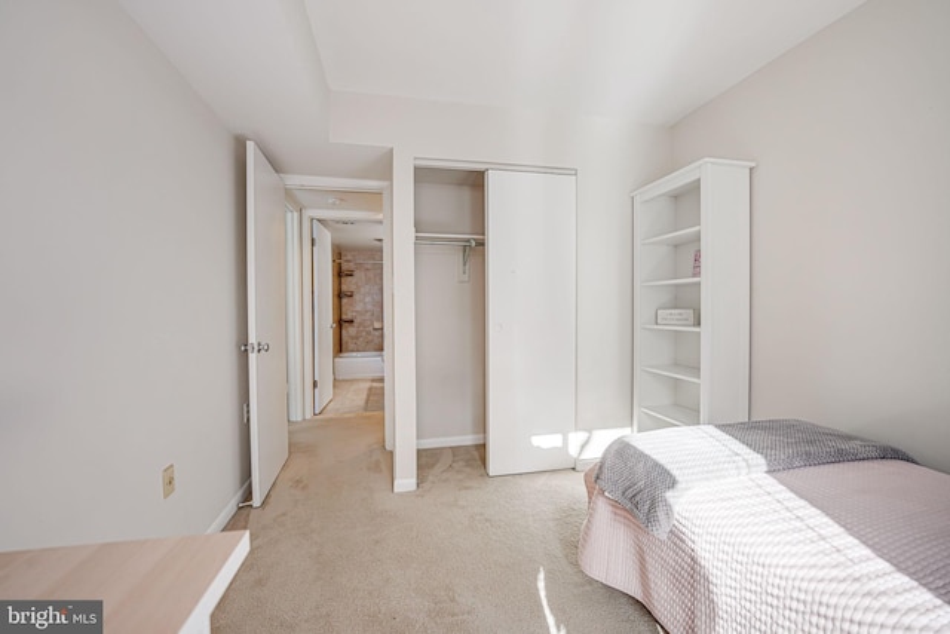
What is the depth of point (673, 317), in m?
2.498
